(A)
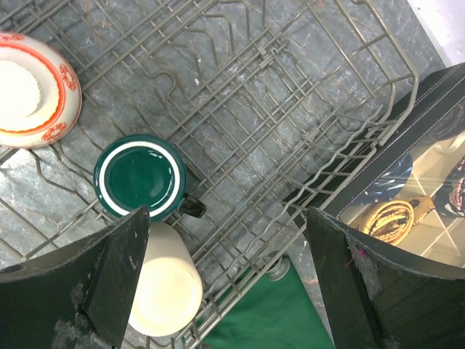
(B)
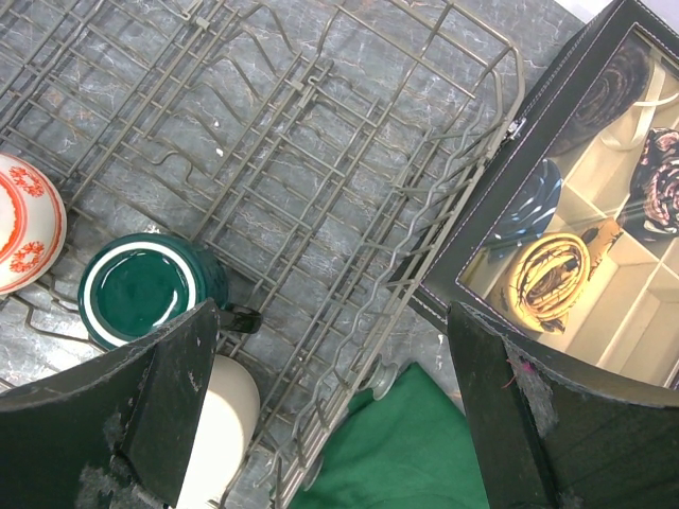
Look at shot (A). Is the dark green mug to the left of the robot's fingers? yes
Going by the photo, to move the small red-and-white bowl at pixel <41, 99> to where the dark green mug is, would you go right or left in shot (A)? right
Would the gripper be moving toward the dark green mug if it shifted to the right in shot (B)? no
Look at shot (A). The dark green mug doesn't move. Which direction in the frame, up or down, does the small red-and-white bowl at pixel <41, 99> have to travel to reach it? down
